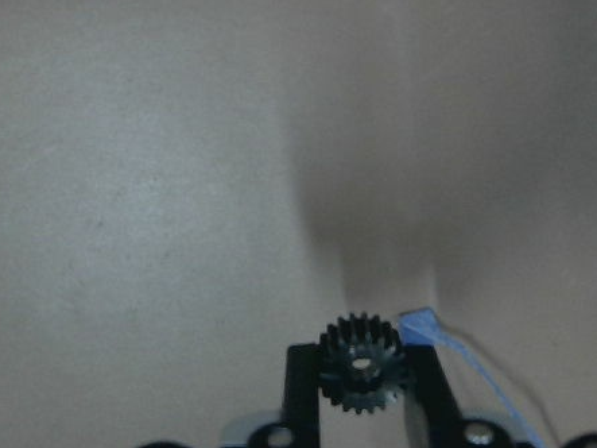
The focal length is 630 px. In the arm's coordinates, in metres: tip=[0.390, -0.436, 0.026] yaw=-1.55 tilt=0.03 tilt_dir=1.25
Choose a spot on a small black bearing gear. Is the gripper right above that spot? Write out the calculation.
Small black bearing gear: at (363, 365)
Where the gripper would land: (360, 385)
Error right in the image ≈ 0.001 m
Error up in the image ≈ 0.008 m
Image right, in the arm's axes = (cos(yaw), sin(yaw)) = (cos(-1.55), sin(-1.55)) = (0.021, -1.000)
Image up, in the arm's axes = (-sin(yaw), cos(yaw)) = (1.000, 0.021)
Move = error right × image right + error up × image up = 0.001 × (0.021, -1.000) + 0.008 × (1.000, 0.021) = (0.008, -0.001) m
Target = tip + move = (0.390, -0.436) + (0.008, -0.001) = (0.398, -0.437) m
Distance to move = √(0.008² + (-0.001)²) = 0.008 m
Lined up (within 0.02 m)? 0.008 < 0.02, so yes
